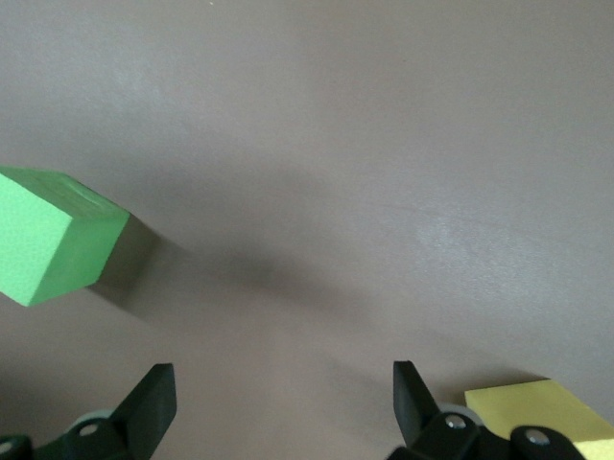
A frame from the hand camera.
Comparing how far the green block at 48,235 and pixel 341,129 are from the camera, the nearer is the green block at 48,235.
Seen from the camera, the yellow block at 536,407 lies at a depth of 0.23 meters.
The segment joining the yellow block at 536,407 and the green block at 48,235 has a length of 0.31 meters.
